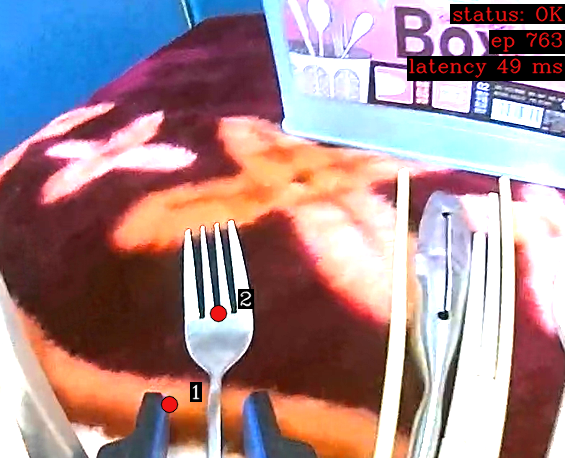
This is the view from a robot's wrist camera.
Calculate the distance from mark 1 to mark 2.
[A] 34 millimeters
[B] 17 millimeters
[A] 34 millimeters
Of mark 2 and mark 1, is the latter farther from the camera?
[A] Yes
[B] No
[B] No
